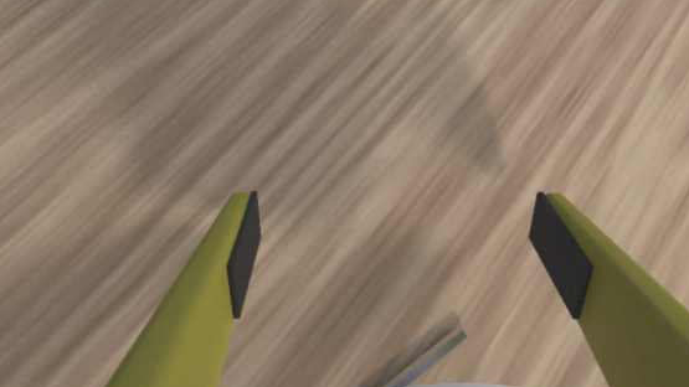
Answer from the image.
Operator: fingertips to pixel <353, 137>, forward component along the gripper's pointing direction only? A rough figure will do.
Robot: 3 centimetres
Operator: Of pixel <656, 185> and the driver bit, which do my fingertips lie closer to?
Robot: the driver bit
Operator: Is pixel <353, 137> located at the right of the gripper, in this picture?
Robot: no
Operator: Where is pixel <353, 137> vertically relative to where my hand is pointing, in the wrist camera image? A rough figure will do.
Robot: 1 centimetre up
